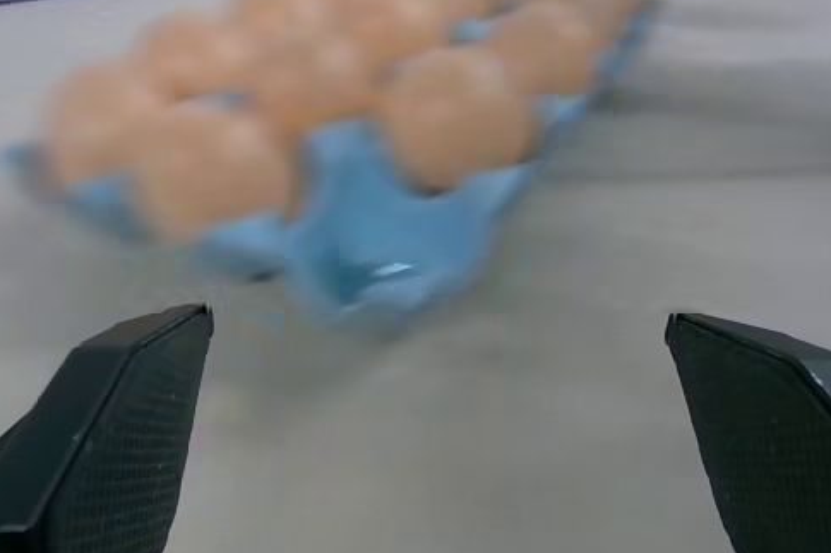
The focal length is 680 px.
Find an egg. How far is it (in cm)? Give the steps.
Pixel: (453, 115)
Endpoints: (432, 52), (478, 171)
Size in pixels = √((478 - 432)² + (171 - 52)²) = 128 px
Real size ≈ 3.7 cm
Depth = focal length × real size / size in pixels = 680 × 3.7 / 128 = 19.7 cm
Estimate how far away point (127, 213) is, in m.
0.19
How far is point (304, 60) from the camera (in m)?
0.20
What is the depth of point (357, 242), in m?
0.19
